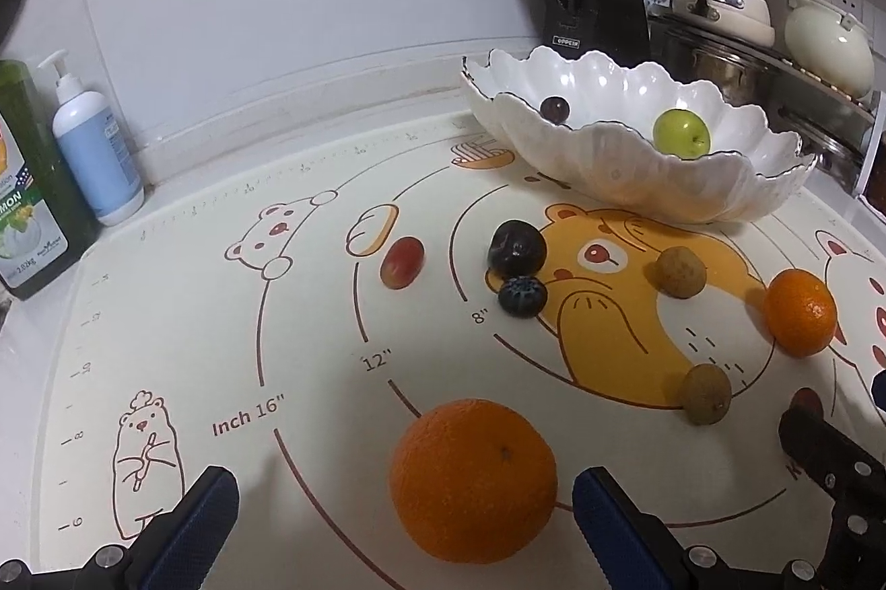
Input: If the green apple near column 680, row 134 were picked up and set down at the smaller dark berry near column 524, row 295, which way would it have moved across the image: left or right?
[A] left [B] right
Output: A
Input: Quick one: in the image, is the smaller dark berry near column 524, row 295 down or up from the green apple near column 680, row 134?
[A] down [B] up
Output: A
